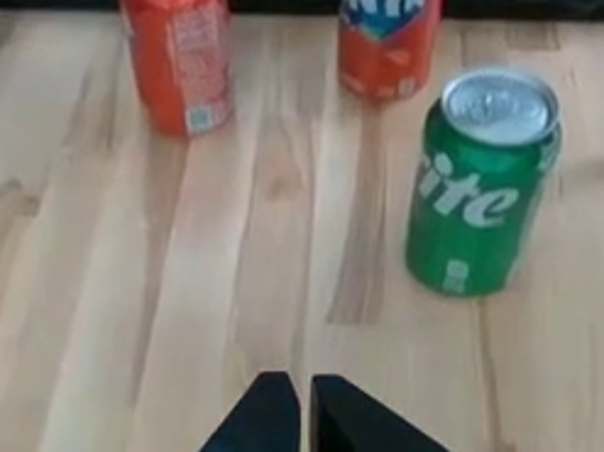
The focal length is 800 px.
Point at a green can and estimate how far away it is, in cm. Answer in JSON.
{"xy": [495, 118], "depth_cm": 36.7}
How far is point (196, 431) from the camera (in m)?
0.417
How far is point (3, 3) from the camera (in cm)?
64.3
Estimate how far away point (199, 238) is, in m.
0.493
